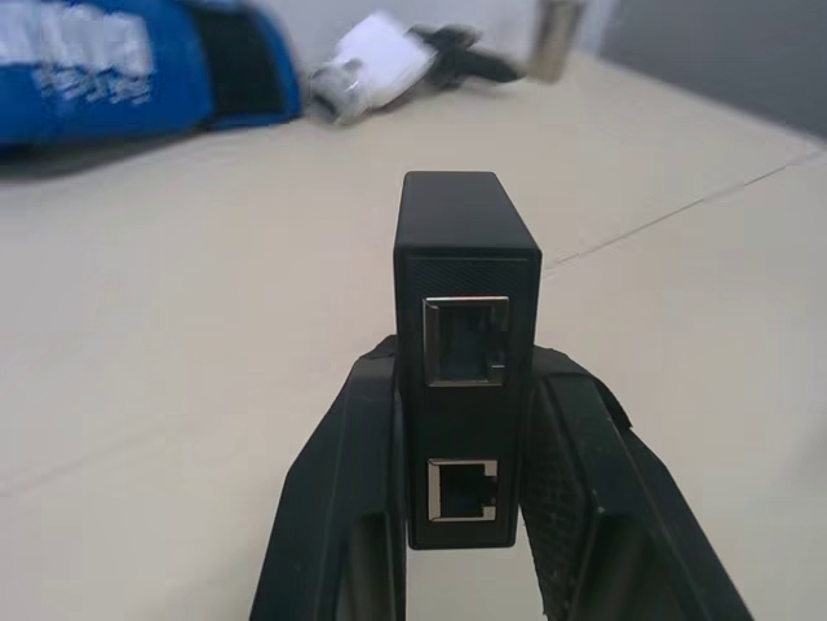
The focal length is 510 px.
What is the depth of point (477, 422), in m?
0.08
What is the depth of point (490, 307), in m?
0.07
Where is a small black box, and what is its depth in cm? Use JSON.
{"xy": [467, 255], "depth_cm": 6.9}
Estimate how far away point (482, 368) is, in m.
0.07
